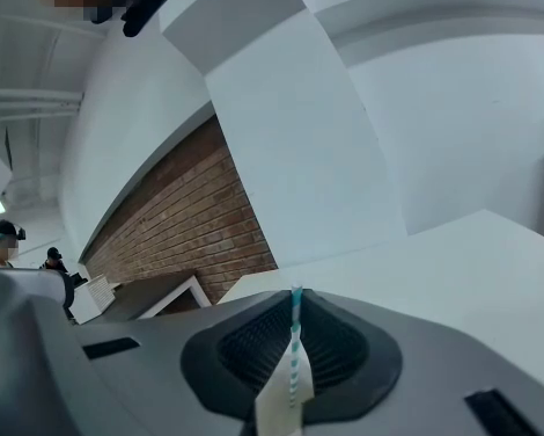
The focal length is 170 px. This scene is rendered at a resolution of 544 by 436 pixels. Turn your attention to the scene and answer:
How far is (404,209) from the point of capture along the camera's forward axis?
1.672 ft

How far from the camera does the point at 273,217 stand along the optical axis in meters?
0.525

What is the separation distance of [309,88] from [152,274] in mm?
1679

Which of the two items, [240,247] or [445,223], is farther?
[240,247]

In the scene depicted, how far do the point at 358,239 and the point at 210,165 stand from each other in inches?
28.04

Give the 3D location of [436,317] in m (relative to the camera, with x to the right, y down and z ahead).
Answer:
(0.242, 0.160, 0.178)

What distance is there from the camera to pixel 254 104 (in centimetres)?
44.6

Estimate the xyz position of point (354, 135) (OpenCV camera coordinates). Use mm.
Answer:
(198, -202, 365)

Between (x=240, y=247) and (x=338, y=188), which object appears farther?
(x=240, y=247)

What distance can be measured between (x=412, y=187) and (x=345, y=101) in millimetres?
381

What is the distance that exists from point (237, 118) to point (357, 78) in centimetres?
43.1

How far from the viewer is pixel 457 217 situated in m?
0.429

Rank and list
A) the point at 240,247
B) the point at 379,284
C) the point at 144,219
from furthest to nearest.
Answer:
the point at 144,219, the point at 240,247, the point at 379,284

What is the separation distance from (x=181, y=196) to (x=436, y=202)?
3.908 ft

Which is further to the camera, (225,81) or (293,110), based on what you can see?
(225,81)

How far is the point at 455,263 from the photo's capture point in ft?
0.736

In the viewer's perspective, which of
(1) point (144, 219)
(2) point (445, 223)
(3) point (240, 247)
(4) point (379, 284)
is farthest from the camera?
(1) point (144, 219)

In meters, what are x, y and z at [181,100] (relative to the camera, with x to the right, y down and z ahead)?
(-0.395, -0.475, 0.608)

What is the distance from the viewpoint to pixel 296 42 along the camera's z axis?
1.120 feet

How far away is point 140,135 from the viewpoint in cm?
76.9

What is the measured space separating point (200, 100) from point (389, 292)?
0.827 m

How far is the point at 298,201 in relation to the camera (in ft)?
1.565

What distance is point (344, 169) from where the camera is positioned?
401 millimetres
